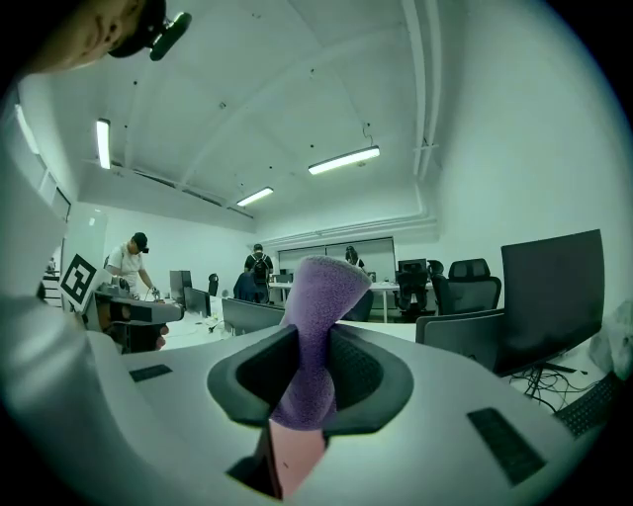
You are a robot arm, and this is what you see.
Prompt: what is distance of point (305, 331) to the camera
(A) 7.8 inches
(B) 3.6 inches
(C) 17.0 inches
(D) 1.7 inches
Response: B

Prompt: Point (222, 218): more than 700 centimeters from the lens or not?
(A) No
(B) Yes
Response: A

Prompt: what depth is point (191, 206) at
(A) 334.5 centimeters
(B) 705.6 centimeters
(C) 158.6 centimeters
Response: A

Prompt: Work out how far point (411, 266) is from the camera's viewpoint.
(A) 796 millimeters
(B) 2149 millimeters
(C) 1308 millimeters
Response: B

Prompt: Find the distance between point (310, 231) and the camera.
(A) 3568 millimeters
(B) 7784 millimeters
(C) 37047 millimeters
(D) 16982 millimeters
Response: A

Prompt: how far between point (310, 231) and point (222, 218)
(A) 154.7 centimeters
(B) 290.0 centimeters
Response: B

